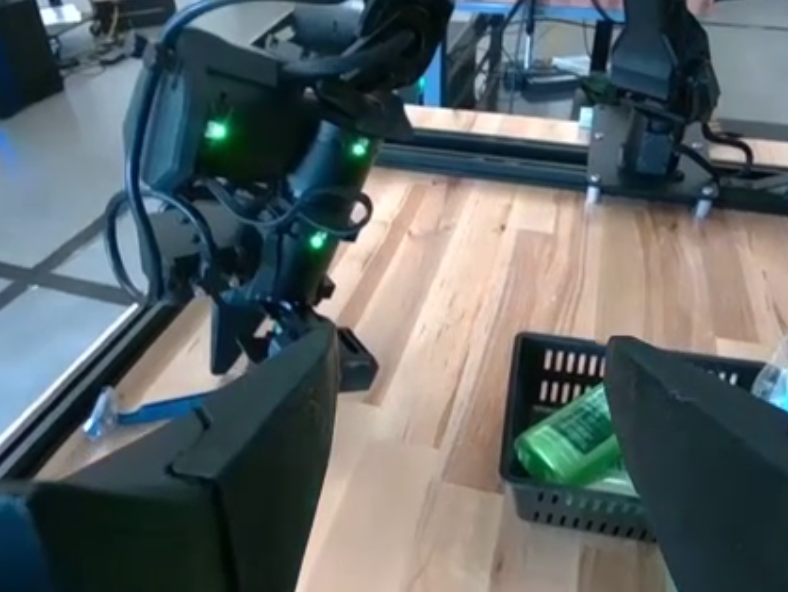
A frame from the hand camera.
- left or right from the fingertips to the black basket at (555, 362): right
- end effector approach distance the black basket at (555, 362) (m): 0.248
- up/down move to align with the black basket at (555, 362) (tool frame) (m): 0.136 down
